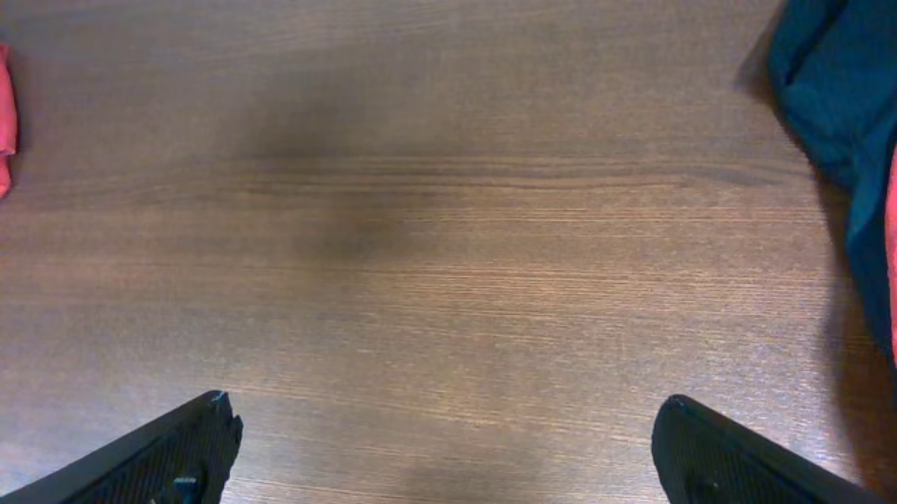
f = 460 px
[INFO] alignment offset from the tool axis to the navy cloth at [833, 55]: 268 millimetres to the right, 65 millimetres up
[INFO] the navy cloth z distance from camera: 312 millimetres
